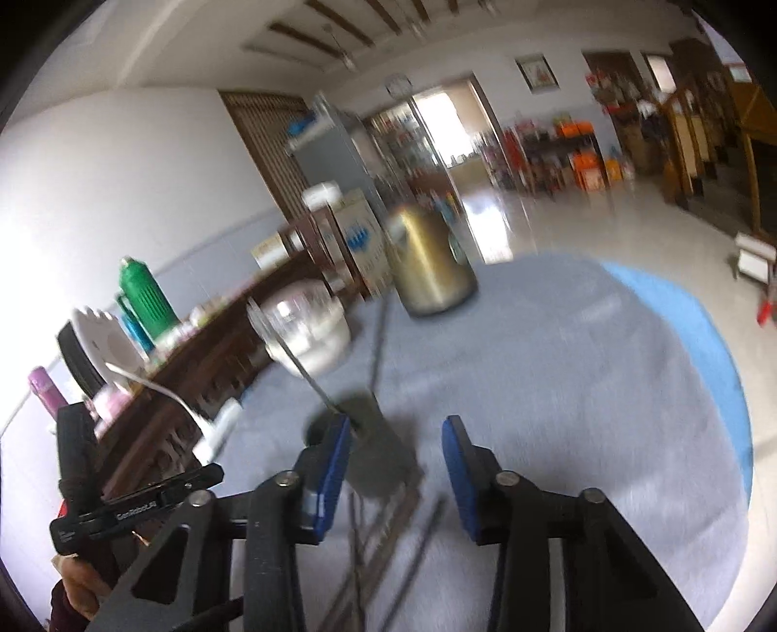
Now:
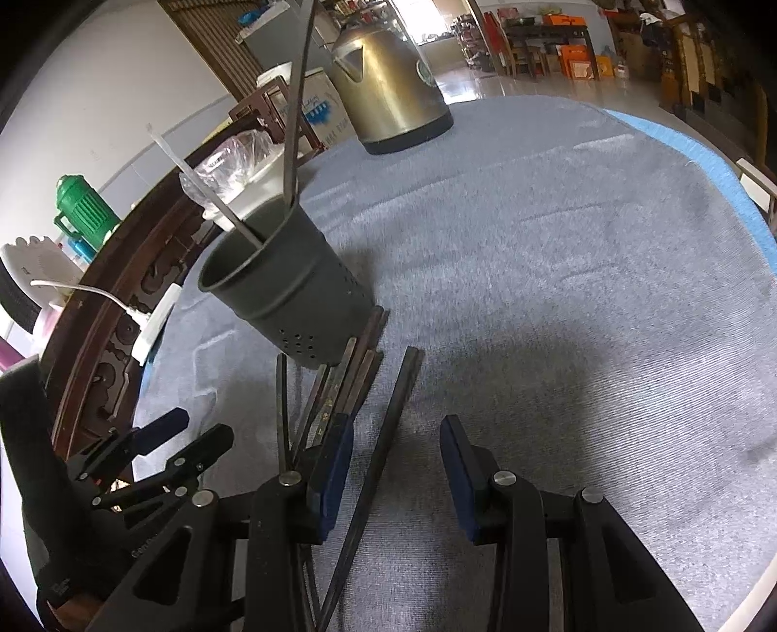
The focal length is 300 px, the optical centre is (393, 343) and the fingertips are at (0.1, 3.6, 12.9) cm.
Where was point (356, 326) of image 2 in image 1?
[403, 476]
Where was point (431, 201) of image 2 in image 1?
[459, 377]
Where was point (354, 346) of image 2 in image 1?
[402, 490]
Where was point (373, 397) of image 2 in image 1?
[414, 520]
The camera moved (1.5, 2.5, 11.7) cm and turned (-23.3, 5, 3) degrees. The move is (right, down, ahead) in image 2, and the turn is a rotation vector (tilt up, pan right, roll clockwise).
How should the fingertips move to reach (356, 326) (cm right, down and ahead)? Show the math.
Match in image 1: (403, 476)
Lens distortion: too large to triangulate
Depth by eye ≈ 20.2 cm
Right of the camera = (x − centre x) × depth ÷ focal length = (356 − 393) × 20.2 ÷ 300 = -2.5 cm
Down from the camera = (y − centre y) × depth ÷ focal length = (326 − 343) × 20.2 ÷ 300 = -1.1 cm
Offset = (right, down, depth) − fingertips = (-2.5, -1.1, 20.2) − (0.1, 3.6, 12.9) = (-2.6, -4.7, 7.3) cm
Would the fingertips close on that exact spot? no
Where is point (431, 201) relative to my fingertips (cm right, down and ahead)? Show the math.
Match in image 1: (459, 377)
Lens distortion: too large to triangulate
Depth by eye ≈ 27.5 cm
Right of the camera ≈ 3.9 cm
Down from the camera ≈ -14.2 cm
Offset = (right, down, depth) − fingertips = (3.9, -14.2, 27.5) − (0.1, 3.6, 12.9) = (3.8, -17.8, 14.6) cm
Would the fingertips close on that exact spot? no
